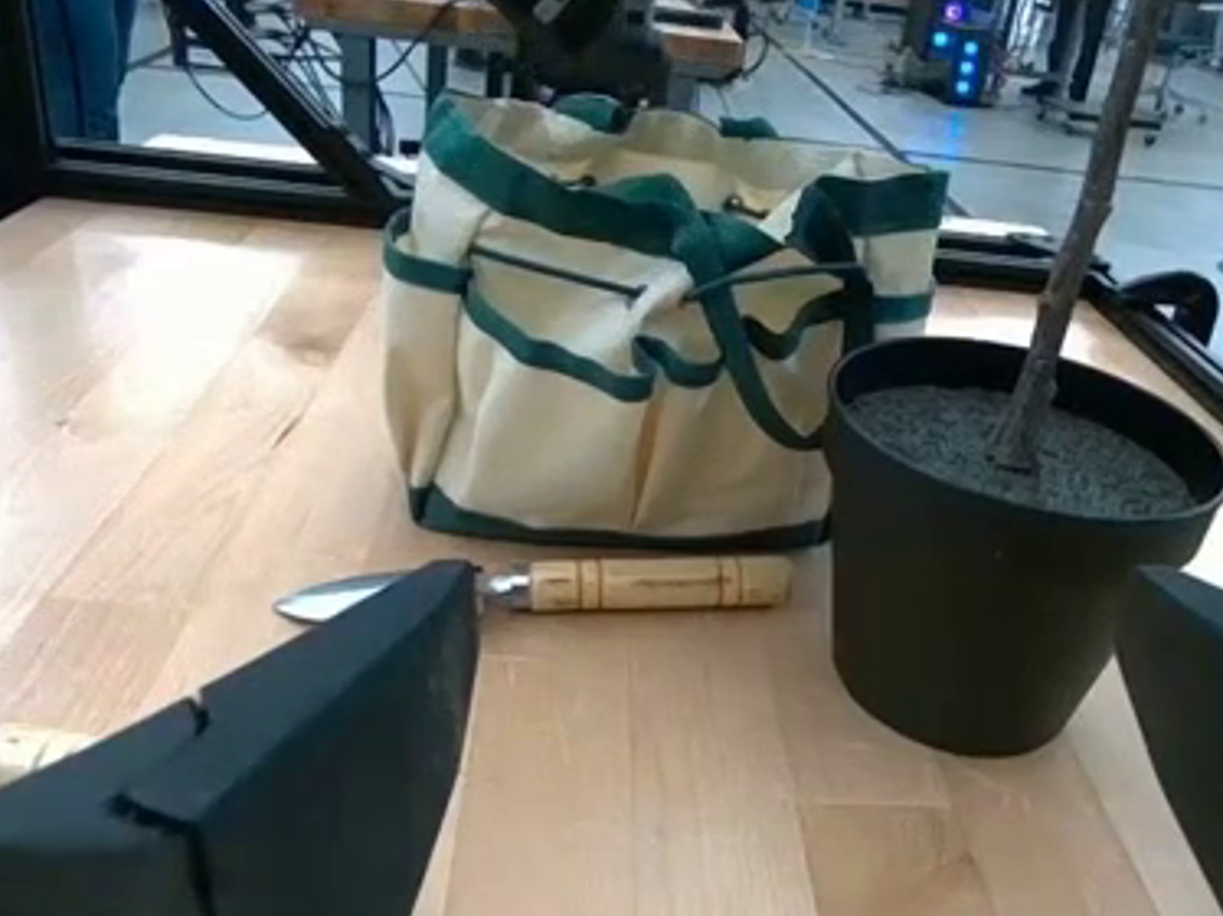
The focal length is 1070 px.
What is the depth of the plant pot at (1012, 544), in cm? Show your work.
Actual size: about 10.0 cm
Edge pixels: (835, 546), (1198, 546)
Size in the image = 1198 - 835 = 363 px
Distance = focal length * actual size / size in the image = 1070 * 10.0 / 363 = 29.5 cm
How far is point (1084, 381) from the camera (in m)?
0.362
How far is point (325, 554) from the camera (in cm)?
37.1
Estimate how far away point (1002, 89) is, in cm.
492.9
